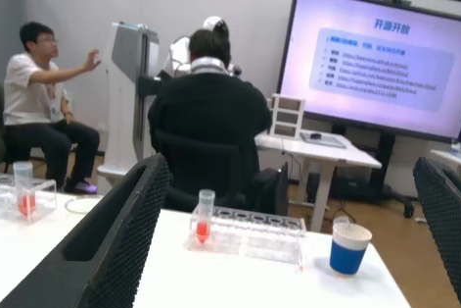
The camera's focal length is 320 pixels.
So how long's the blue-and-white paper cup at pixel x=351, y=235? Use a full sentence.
Lengthwise, the blue-and-white paper cup at pixel x=351, y=235 comes in at around 0.103 m.
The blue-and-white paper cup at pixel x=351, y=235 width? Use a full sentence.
A gripper closing on the blue-and-white paper cup at pixel x=351, y=235 needs an opening of about 0.064 m.
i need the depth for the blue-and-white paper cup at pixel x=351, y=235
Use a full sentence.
In this image, the depth of the blue-and-white paper cup at pixel x=351, y=235 is roughly 0.650 m.
